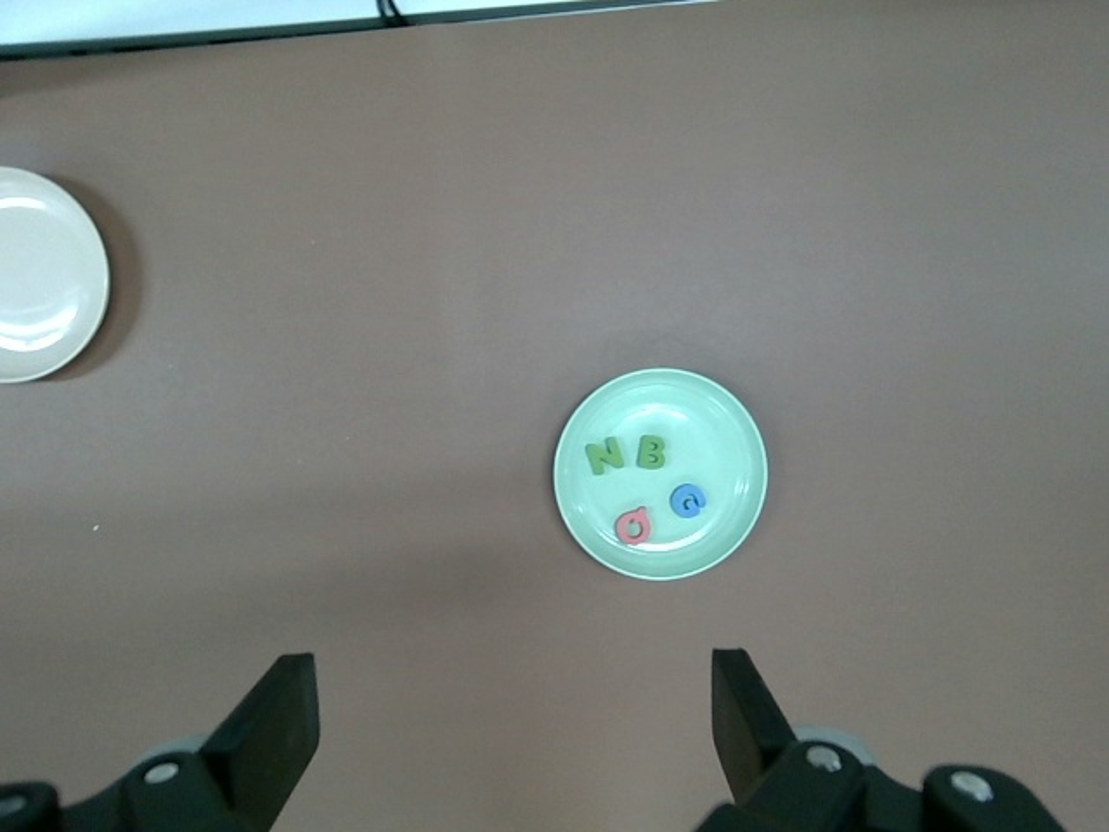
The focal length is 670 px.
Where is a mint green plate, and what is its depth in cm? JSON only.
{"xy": [661, 458], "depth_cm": 64.1}
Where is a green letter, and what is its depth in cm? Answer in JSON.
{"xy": [598, 455], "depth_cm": 64.1}
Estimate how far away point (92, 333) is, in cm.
62.3
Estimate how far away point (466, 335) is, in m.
0.642
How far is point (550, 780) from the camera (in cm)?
66.4
